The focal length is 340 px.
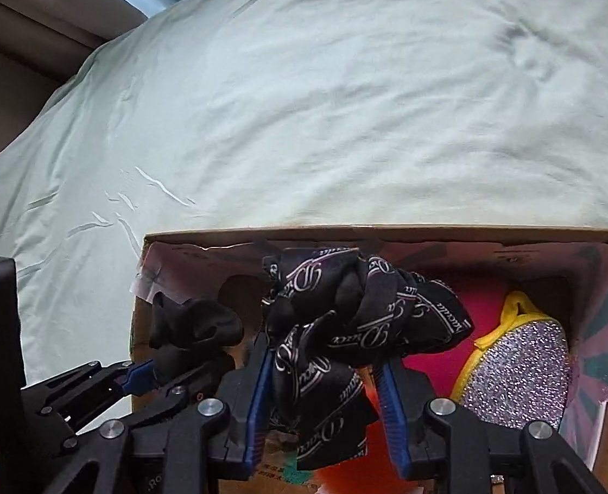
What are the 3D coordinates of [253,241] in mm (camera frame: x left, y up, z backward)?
(30, 4, -200)

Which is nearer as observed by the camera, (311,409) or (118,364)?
(311,409)

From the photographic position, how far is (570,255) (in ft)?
0.445

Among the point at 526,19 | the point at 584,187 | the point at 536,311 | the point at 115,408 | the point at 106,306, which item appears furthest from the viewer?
the point at 106,306

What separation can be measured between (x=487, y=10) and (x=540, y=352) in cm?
34.5

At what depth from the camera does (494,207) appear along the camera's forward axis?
0.729ft

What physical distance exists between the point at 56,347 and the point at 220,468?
2.045 feet

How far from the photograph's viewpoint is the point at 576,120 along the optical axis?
0.198 m

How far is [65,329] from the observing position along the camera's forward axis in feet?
1.531

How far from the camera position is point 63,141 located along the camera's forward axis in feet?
2.090

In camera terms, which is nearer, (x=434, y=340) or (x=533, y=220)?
(x=434, y=340)

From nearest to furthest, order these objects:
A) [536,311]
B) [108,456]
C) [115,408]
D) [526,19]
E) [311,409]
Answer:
1. [108,456]
2. [311,409]
3. [536,311]
4. [526,19]
5. [115,408]

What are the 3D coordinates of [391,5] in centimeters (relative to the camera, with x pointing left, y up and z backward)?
(-9.8, 28.9, -31.0)

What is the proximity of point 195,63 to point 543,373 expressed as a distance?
1.855 feet

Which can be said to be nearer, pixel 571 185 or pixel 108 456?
pixel 108 456

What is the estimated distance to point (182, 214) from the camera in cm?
36.7

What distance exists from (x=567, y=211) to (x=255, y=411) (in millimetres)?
251

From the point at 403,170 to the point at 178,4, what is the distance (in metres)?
0.673

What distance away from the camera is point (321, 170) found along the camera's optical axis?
29.8 cm

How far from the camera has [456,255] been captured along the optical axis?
163 mm

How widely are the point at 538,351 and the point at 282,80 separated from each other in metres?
0.359

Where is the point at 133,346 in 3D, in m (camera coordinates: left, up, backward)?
(0.131, -0.074, -0.223)

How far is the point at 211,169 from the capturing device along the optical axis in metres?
0.364
